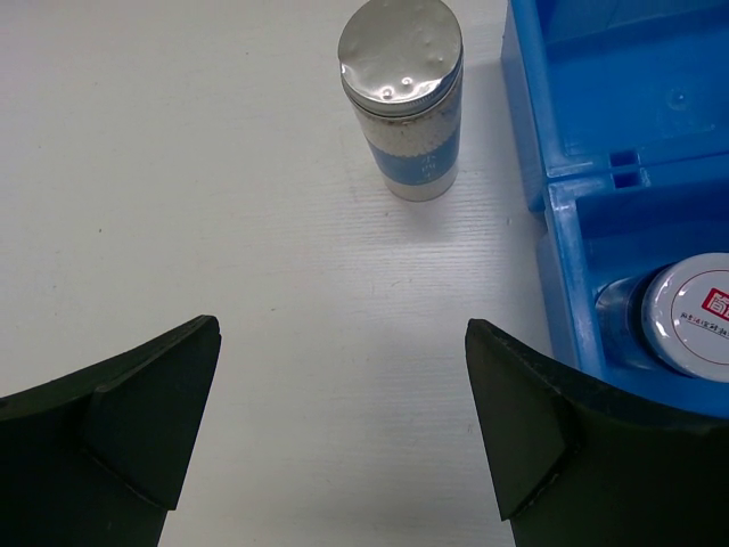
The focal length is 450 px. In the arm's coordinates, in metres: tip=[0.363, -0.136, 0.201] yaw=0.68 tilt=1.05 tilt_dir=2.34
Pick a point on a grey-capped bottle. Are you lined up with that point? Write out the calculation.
Grey-capped bottle: pixel (402, 98)
Where the gripper would land if it went straight down: (392, 340)
Error right in the picture ≈ 0.020 m
Error up in the picture ≈ 0.104 m
Picture right, in the arm's axes = (cos(yaw), sin(yaw)) = (cos(0.68), sin(0.68)) = (0.778, 0.629)
Picture up, in the arm's axes = (-sin(yaw), cos(yaw)) = (-0.629, 0.778)
Move = error right * picture right + error up * picture up = 0.020 * (0.778, 0.629) + 0.104 * (-0.629, 0.778) = (-0.050, 0.093) m
New position = tip + move = (0.363, -0.136) + (-0.050, 0.093) = (0.313, -0.043) m
Distance to move = sqrt((-0.050)^2 + 0.093^2) = 0.106 m
Lined up (within 0.02 m)? 0.106 >= 0.02, so no
